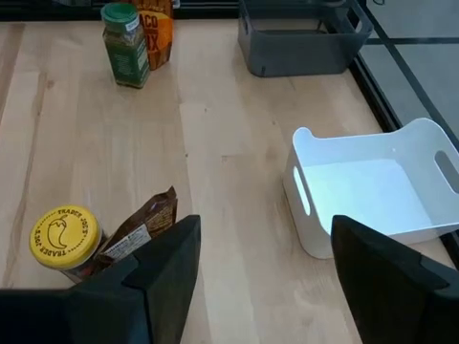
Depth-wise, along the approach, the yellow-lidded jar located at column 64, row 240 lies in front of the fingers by 10.1 cm.
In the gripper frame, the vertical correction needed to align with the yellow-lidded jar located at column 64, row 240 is 7.2 cm down.
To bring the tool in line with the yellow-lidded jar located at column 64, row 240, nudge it left.
